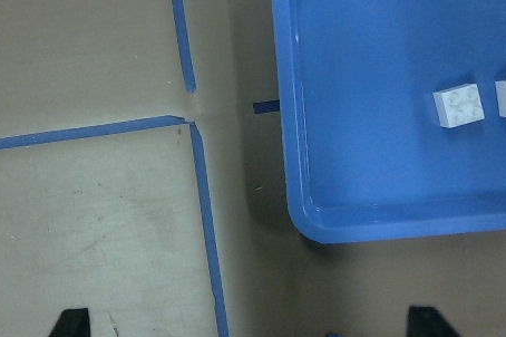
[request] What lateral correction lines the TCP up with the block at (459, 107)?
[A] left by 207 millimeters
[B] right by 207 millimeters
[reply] [B] right by 207 millimeters
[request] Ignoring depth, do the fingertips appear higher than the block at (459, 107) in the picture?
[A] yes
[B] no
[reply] [B] no
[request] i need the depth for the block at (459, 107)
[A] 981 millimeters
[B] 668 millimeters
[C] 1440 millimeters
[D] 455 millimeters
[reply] [D] 455 millimeters
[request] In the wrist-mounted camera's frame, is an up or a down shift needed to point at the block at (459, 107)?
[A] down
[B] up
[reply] [B] up
